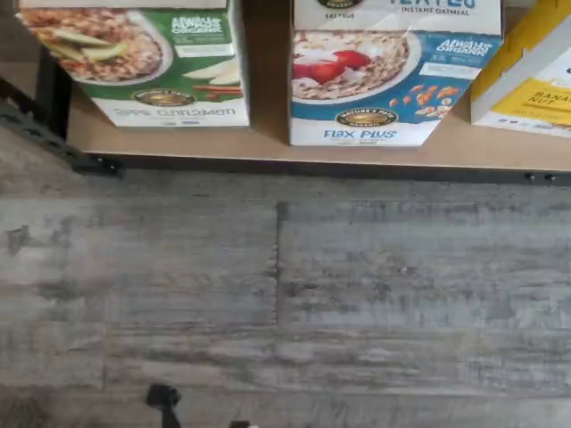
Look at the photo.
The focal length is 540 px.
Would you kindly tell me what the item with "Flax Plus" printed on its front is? It is a blue and white box of instant oatmeal.
is the yellow-and-white box at (535, 71) further away than 0.26 m from cam yes
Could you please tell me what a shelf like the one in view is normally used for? It is normally used for storing or displaying items.
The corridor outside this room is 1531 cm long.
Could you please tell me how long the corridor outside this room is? 1531 cm
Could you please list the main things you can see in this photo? Food boxes, a shelf, wood-look floor
